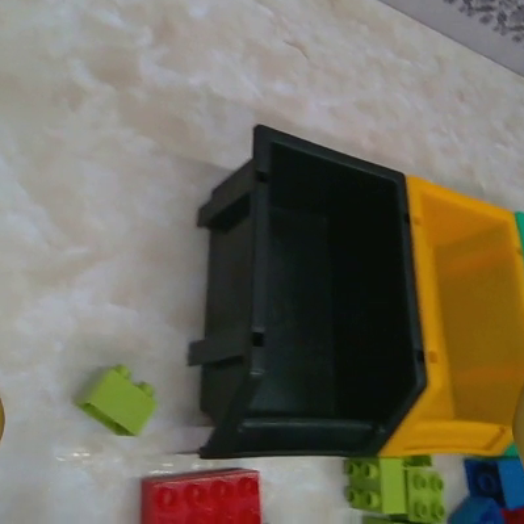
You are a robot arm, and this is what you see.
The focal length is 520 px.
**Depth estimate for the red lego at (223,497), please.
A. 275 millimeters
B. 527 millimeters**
A

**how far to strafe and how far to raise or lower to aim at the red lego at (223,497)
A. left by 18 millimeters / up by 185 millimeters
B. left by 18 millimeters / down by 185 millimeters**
B

